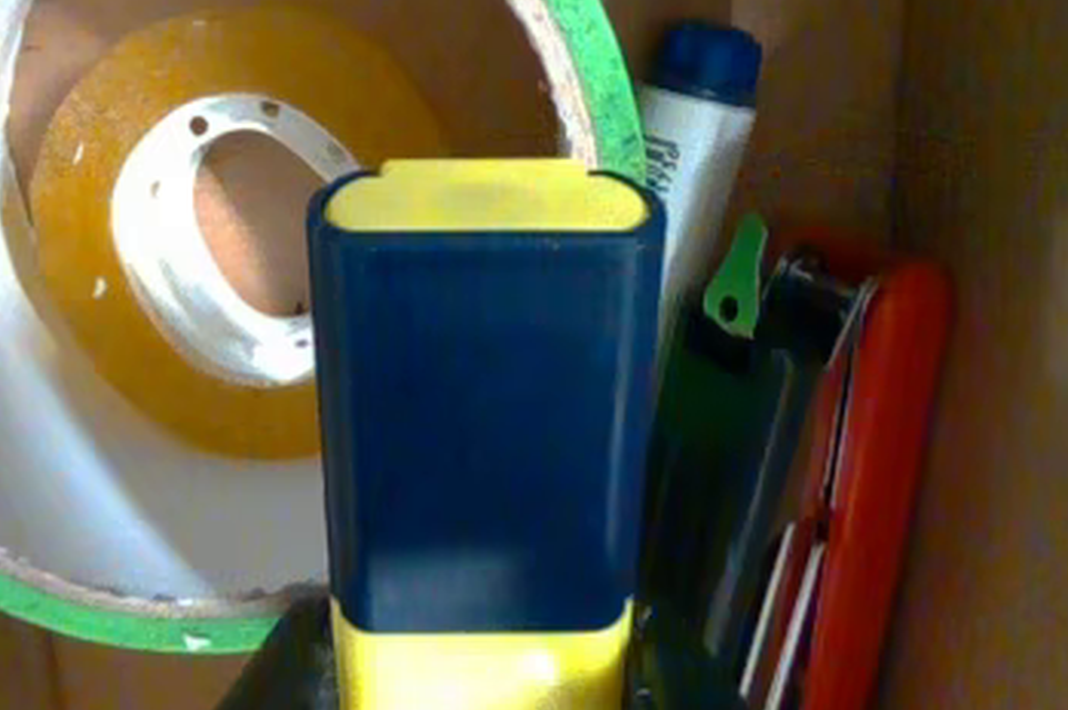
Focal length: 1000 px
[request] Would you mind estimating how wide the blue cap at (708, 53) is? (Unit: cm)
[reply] 1.2 centimeters.
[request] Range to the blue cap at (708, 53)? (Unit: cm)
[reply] 11.9 centimeters.
